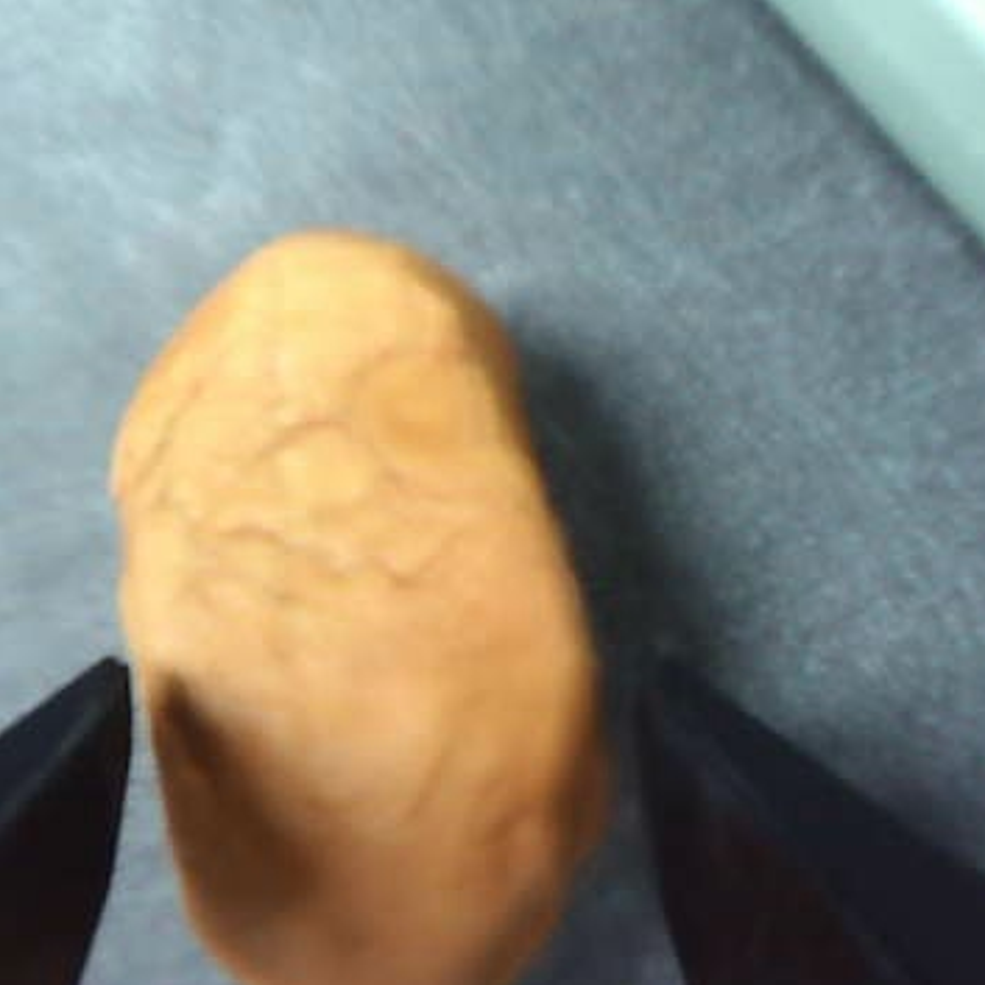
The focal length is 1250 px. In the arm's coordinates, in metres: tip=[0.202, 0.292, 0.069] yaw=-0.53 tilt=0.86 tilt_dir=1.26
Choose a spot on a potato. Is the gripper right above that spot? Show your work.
Potato: at (352, 623)
Spot straight below the gripper: (384, 697)
Error right in the picture ≈ 0.001 m
Error up in the picture ≈ 0.002 m
Picture right, in the arm's axes = (cos(yaw), sin(yaw)) = (cos(-0.53), sin(-0.53)) = (0.863, -0.506)
Picture up, in the arm's axes = (-sin(yaw), cos(yaw)) = (0.506, 0.863)
Move = error right × picture right + error up × picture up = 0.001 × (0.863, -0.506) + 0.002 × (0.506, 0.863) = (0.002, 0.001) m
New position = tip + move = (0.202, 0.292) + (0.002, 0.001) = (0.204, 0.293) m
Length of the move = √(0.002² + 0.001²) = 0.002 m
Lined up (within 0.02 m)? 0.002 < 0.02, so yes
